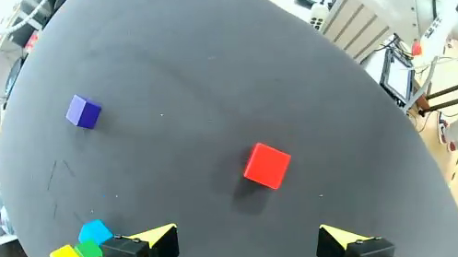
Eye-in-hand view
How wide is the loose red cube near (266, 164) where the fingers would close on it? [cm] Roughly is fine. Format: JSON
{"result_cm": 3}
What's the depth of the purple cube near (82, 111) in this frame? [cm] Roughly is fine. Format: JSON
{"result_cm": 15}
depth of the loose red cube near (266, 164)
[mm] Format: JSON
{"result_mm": 157}
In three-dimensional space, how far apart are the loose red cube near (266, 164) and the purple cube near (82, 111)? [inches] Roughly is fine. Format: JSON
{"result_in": 8}
